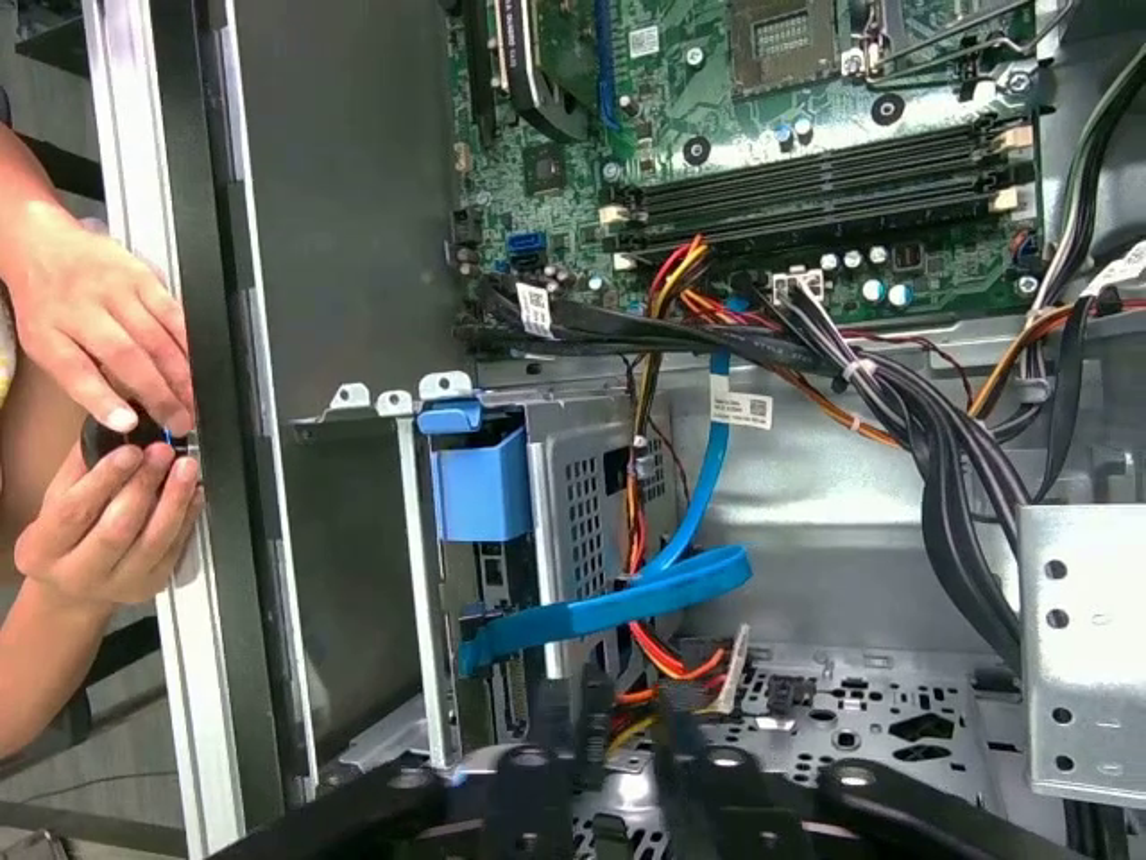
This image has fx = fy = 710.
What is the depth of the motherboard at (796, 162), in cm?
29.5
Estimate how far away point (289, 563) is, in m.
0.21
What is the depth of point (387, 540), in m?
0.29
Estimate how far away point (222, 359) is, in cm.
21.0
